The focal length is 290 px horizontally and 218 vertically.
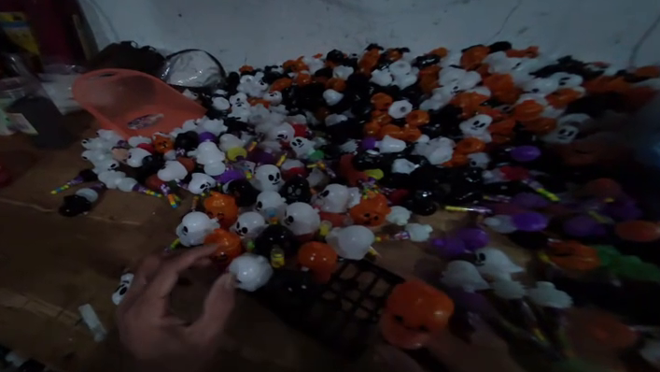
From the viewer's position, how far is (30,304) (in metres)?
0.252

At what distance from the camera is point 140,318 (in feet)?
0.542

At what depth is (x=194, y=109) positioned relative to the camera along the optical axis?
66.0 cm

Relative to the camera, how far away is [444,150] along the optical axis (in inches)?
20.63

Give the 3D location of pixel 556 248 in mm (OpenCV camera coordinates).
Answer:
(254, 97, 435)

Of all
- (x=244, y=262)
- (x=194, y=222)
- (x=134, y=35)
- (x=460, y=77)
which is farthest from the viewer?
(x=134, y=35)

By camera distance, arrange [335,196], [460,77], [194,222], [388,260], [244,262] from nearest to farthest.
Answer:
[244,262] < [194,222] < [335,196] < [388,260] < [460,77]

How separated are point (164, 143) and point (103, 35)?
781mm

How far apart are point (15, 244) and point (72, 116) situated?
0.482 meters

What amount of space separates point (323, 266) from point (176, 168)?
10.83 inches

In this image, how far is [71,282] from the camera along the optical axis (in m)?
0.285

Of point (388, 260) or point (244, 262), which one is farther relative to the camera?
point (388, 260)

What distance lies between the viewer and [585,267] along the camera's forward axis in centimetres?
41.2

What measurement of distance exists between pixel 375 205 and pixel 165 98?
0.630 meters

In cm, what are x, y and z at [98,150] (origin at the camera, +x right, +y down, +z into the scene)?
(-42.0, -8.8, 45.0)

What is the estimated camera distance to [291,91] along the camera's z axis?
64.5cm

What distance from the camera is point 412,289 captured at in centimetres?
20.3

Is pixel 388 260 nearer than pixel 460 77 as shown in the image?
Yes

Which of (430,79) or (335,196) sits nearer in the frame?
(335,196)

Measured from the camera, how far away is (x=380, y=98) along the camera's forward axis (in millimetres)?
587

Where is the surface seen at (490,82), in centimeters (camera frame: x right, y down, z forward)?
(26.4, -23.8, 60.4)

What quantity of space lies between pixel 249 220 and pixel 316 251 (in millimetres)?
73

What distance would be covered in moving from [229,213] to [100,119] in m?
0.480
